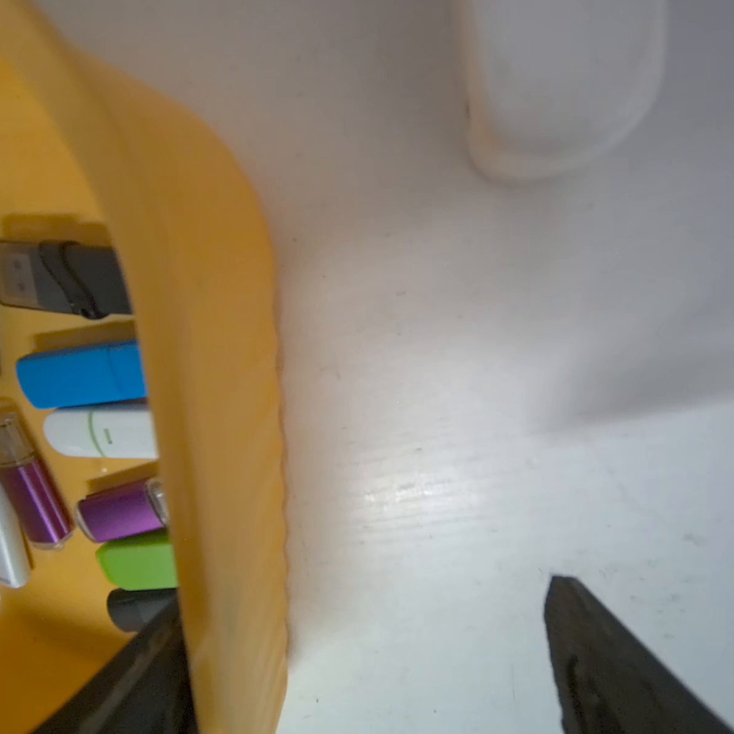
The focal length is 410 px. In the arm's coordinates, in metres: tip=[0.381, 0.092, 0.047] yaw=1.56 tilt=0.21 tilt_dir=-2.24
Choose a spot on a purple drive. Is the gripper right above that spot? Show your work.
Purple drive: pixel (21, 470)
Spot straight below the gripper: (396, 487)
Offset right in the picture ~ -0.137 m
Offset up in the picture ~ -0.004 m
Picture right, in the arm's axes = (cos(yaw), sin(yaw)) = (cos(1.56), sin(1.56)) = (0.011, 1.000)
Picture up, in the arm's axes = (-sin(yaw), cos(yaw)) = (-1.000, 0.011)
Move = offset right * picture right + offset up * picture up = -0.137 * (0.011, 1.000) + (-0.004) * (-1.000, 0.011) = (0.002, -0.137) m
New position = tip + move = (0.381, 0.092) + (0.002, -0.137) = (0.383, -0.045) m
Length of the move = sqrt(0.002**2 + (-0.137)**2) = 0.137 m
Lined up (within 0.02 m)? 0.137 >= 0.02, so no
